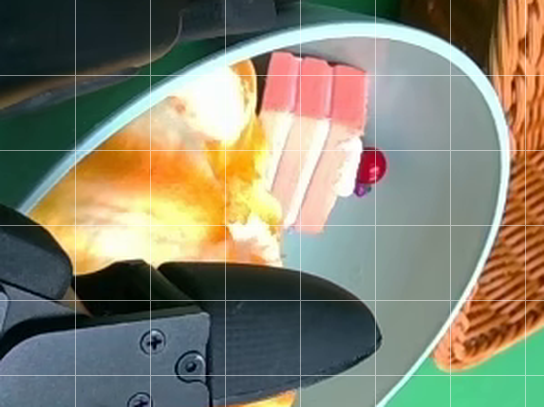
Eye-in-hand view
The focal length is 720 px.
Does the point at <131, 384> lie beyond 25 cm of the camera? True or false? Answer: False
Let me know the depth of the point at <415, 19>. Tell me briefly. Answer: 28.4 cm or so.
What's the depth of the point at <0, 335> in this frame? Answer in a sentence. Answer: It's 10.2 cm away.
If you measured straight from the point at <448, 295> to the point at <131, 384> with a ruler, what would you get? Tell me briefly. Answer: About 17.0 cm.
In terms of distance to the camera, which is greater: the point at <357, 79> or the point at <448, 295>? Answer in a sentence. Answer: That's the point at <448, 295>.
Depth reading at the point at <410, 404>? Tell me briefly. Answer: 55.3 cm or so.
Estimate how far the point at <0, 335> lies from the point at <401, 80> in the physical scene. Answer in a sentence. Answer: They're about 15.4 cm apart.
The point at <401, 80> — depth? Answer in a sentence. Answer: Its depth is about 22.2 cm.
